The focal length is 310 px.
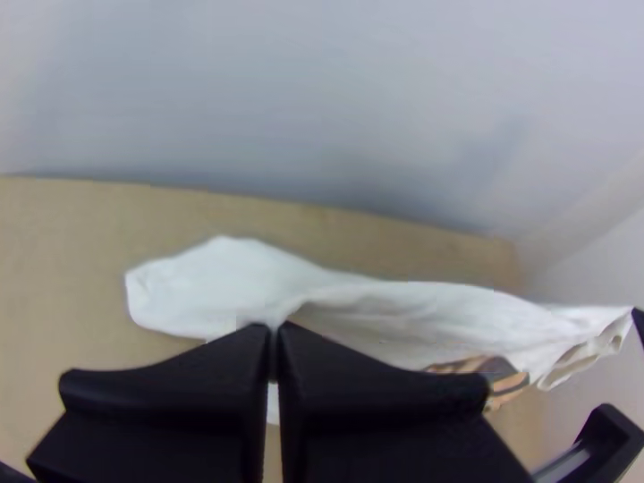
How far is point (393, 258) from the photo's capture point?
522 mm

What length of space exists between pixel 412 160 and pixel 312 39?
275mm

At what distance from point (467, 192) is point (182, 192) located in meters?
0.552

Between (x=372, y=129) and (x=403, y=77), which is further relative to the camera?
(x=372, y=129)

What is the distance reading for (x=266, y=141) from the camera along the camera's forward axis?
0.404 m

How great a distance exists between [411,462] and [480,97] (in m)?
0.471

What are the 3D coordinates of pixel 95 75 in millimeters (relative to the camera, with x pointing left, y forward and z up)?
(244, 239, 192)

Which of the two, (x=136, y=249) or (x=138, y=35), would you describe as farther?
(x=136, y=249)

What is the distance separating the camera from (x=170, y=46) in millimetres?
246

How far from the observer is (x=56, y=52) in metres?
0.190

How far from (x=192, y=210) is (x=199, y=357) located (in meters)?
0.384

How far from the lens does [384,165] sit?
49.4 centimetres

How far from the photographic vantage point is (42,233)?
0.943ft

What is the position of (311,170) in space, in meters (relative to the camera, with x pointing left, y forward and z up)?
(0.014, 0.472, 0.110)

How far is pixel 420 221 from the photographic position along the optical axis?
0.680 m

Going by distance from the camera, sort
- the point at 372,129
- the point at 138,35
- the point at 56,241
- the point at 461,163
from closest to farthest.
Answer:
the point at 138,35
the point at 56,241
the point at 372,129
the point at 461,163

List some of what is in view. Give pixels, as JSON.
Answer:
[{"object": "white cloth", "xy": [419, 312]}]

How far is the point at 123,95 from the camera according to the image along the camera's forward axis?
277mm
